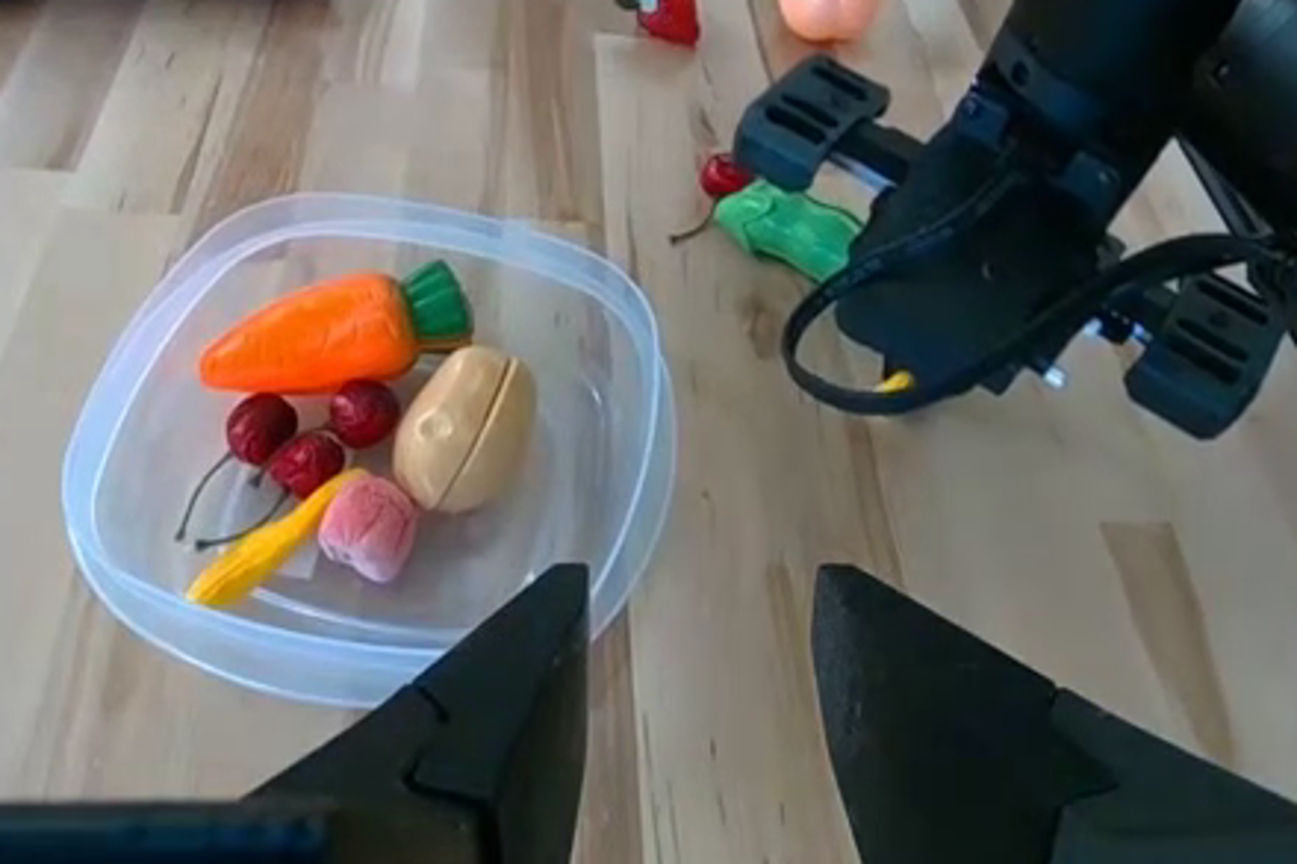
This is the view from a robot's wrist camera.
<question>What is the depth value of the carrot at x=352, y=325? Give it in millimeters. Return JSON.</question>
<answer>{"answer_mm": 319}</answer>
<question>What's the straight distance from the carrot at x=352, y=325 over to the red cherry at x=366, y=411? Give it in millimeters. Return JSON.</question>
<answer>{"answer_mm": 29}</answer>
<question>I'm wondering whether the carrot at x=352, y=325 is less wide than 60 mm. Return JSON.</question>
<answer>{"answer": true}</answer>
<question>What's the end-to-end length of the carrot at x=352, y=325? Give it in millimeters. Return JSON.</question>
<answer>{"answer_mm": 90}</answer>
